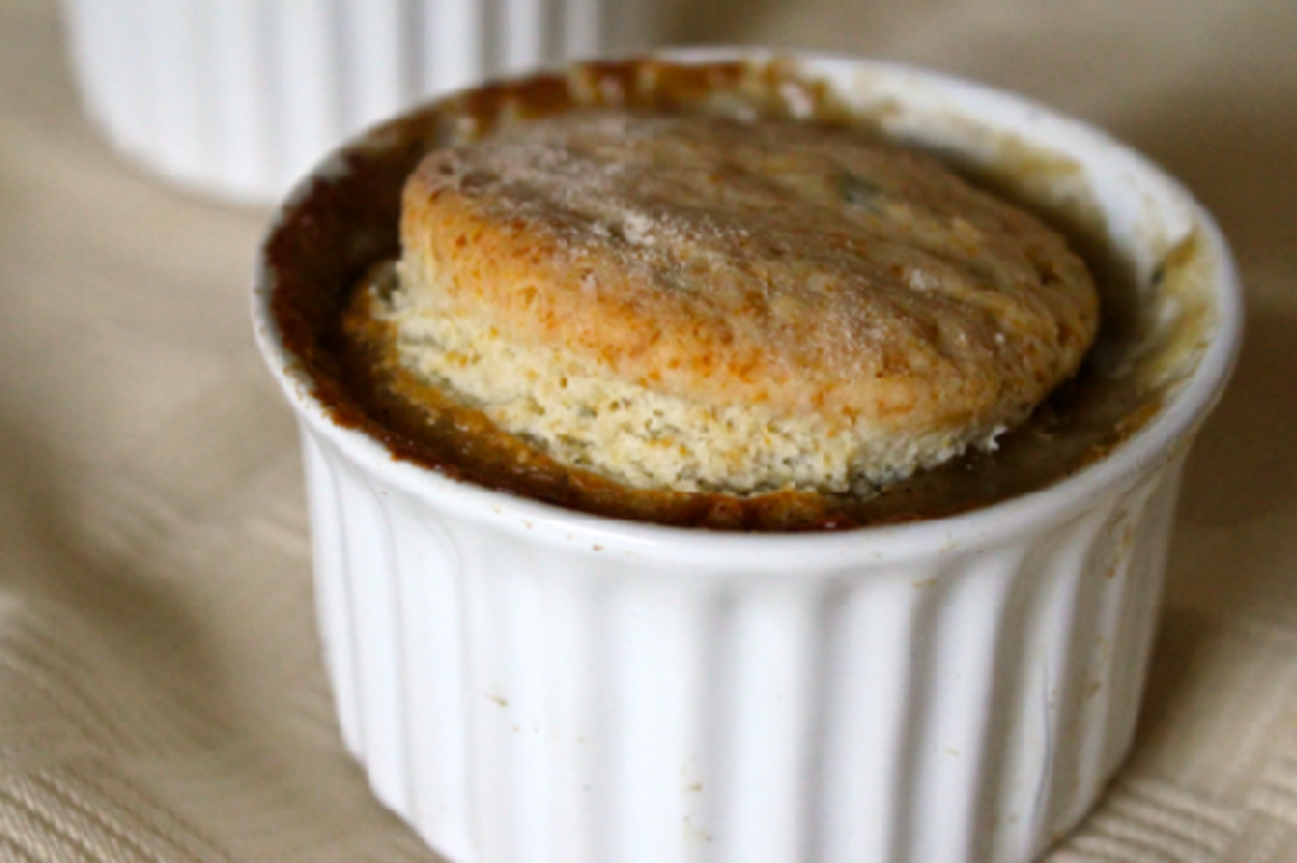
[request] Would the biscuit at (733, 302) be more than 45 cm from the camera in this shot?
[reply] no
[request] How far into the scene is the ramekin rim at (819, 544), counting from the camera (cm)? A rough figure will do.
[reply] 21 cm
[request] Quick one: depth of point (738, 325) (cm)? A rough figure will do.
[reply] 22 cm
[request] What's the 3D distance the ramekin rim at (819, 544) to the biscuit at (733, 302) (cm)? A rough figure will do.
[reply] 3 cm
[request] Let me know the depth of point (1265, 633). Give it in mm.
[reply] 270 mm
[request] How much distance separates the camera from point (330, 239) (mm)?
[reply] 260 mm
